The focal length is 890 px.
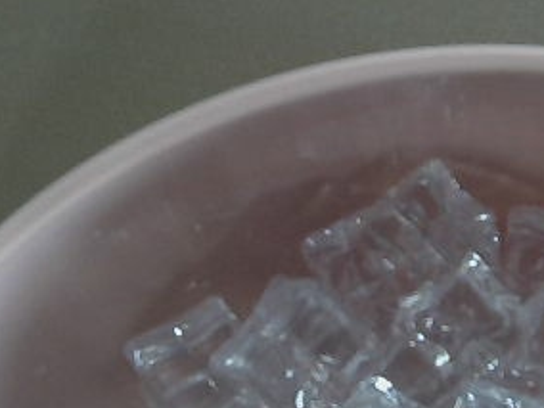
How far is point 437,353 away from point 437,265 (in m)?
0.02

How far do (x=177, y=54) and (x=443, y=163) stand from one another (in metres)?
0.08

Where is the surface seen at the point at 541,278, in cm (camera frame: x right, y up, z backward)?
(5.4, -1.5, -17.5)

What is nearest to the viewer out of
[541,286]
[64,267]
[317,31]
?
[64,267]

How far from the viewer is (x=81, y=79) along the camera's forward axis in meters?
0.22

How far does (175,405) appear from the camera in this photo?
0.19m

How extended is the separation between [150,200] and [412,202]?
5.9 cm

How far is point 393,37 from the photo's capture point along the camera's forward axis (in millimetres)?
212

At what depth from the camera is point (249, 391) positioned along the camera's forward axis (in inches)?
7.07

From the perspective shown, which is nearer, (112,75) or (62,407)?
(62,407)

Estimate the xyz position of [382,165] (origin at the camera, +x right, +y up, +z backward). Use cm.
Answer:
(2.0, 0.7, -16.3)

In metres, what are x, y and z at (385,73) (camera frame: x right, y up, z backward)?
(0.015, 0.017, -0.116)

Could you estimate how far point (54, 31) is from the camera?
0.22 meters

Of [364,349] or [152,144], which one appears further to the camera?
[364,349]

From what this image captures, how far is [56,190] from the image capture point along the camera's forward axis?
122mm

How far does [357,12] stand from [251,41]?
0.086 ft

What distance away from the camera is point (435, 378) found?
0.18 meters

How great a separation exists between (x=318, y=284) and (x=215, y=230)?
27 mm

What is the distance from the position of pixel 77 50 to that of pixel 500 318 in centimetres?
11.8

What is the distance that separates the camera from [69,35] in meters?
0.22

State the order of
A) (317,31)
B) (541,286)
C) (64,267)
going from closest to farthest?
(64,267) → (541,286) → (317,31)

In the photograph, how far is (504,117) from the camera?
0.14 meters

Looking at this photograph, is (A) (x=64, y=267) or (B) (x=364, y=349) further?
(B) (x=364, y=349)
